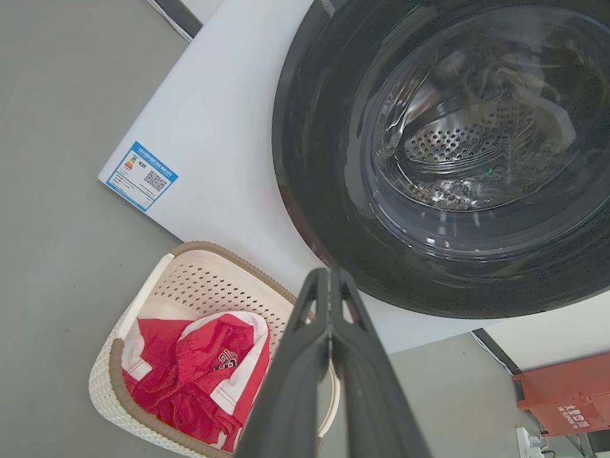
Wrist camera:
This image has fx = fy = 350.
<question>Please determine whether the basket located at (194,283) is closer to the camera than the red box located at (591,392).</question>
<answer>Yes.</answer>
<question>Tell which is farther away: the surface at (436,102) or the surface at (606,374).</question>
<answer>The surface at (606,374).</answer>
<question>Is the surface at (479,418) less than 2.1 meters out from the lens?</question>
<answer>Yes.</answer>
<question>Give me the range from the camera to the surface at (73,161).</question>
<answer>0.550 meters.</answer>
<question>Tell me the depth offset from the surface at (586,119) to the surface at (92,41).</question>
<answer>0.326 meters.</answer>
